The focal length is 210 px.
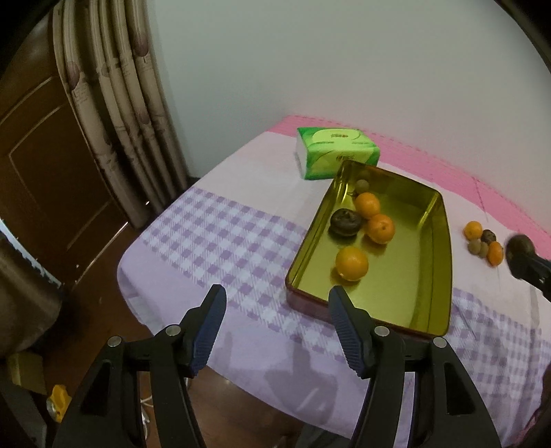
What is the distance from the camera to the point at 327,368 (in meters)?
0.176

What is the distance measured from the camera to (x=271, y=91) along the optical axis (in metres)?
0.549

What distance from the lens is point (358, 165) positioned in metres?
0.310

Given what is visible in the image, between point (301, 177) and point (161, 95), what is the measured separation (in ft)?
2.948

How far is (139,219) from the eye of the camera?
0.945 m

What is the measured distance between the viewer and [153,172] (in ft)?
3.011

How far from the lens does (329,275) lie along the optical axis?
0.797 feet

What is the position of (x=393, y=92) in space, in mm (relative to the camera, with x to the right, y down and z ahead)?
(289, -347, 378)

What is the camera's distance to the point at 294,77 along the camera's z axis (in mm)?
480

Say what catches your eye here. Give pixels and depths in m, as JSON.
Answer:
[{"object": "tissue pack", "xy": [336, 151], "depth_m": 0.316}, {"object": "gold tin tray", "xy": [432, 247], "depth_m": 0.253}, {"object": "matt checked cloth", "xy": [213, 241], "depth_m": 0.283}]

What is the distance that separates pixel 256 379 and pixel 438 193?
0.359m

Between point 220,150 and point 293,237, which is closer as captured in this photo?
point 293,237

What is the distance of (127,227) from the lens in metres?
1.027

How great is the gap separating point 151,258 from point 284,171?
27.1 cm

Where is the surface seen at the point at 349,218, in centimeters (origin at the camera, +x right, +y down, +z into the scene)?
(9.5, -1.9, 26.3)

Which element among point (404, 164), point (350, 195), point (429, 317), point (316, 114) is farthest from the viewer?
point (316, 114)

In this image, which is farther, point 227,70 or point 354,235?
point 227,70

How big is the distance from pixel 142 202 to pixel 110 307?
56.7 centimetres
